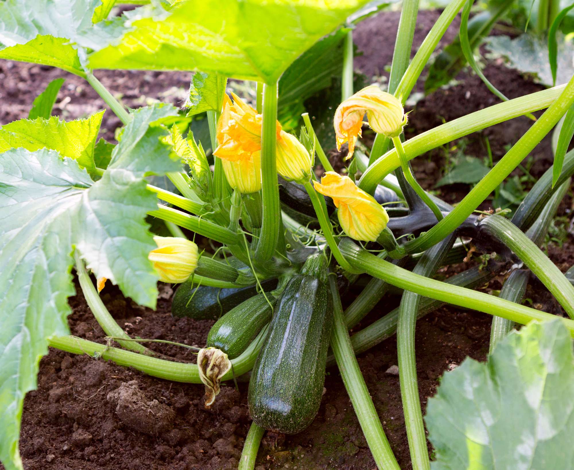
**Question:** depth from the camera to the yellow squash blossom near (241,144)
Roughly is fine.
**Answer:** 73 cm

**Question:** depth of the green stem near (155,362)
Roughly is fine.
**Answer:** 86 cm

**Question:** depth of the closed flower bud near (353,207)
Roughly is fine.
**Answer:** 75 cm

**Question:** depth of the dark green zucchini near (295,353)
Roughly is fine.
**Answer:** 80 cm

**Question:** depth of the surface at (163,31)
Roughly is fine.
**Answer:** 63 cm

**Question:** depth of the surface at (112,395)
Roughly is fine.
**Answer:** 83 cm

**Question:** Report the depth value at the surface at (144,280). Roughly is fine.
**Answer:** 63 cm

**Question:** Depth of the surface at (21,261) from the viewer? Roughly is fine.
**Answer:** 67 cm

